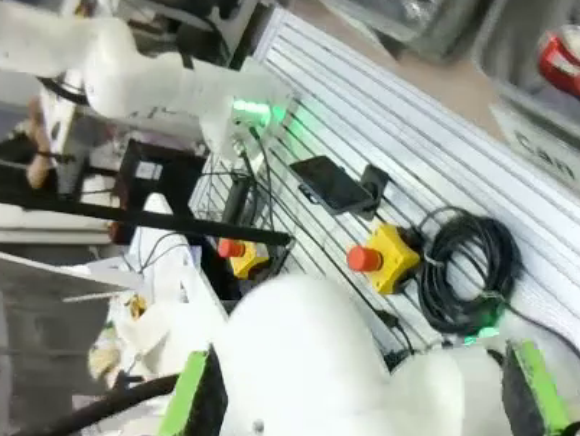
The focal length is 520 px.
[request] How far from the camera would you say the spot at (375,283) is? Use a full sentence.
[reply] In camera coordinates, the spot at (375,283) has a depth of 74.1 cm.
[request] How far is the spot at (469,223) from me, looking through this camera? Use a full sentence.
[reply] Measured from the camera, the spot at (469,223) is 66.9 cm away.
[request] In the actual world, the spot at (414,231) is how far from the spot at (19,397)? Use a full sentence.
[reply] The 3D distance between the spot at (414,231) and the spot at (19,397) comes to 269.7 cm.
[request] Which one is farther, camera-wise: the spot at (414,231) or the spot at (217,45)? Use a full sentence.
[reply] Between the spot at (414,231) and the spot at (217,45), the more distant from the lens is the spot at (217,45).
